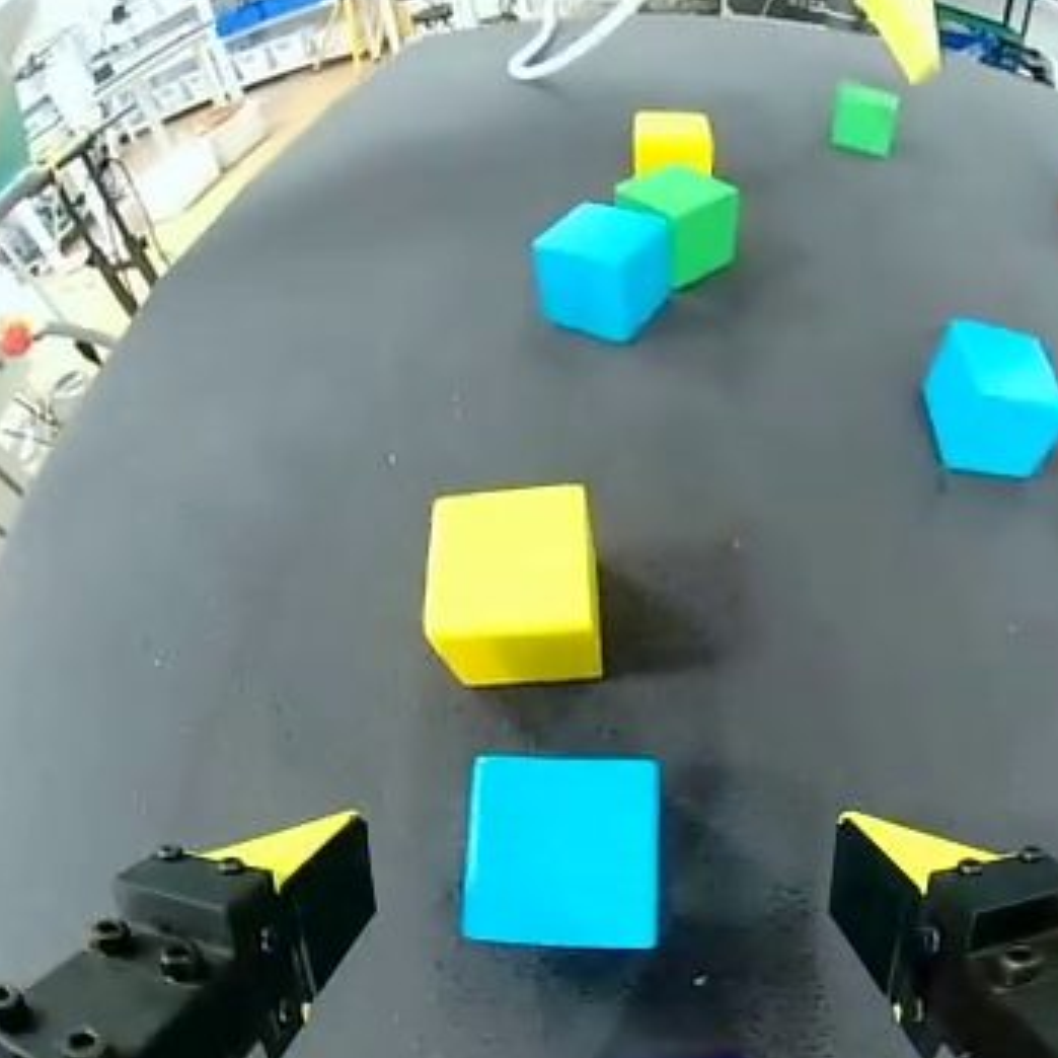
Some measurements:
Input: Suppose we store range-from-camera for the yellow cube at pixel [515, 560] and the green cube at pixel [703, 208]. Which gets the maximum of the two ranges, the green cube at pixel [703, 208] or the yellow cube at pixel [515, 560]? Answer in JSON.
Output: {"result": "the green cube"}
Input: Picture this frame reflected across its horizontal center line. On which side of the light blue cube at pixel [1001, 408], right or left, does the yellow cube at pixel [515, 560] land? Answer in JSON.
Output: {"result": "left"}
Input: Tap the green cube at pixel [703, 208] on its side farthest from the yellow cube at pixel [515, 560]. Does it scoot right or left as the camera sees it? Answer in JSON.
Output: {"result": "left"}
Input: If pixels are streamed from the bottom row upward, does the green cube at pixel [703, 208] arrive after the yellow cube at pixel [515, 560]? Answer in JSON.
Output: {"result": "yes"}
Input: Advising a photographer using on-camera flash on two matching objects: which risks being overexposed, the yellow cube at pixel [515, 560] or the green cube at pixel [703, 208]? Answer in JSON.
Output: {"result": "the yellow cube"}
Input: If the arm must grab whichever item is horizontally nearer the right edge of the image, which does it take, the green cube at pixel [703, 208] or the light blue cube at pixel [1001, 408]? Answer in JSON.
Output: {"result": "the light blue cube"}
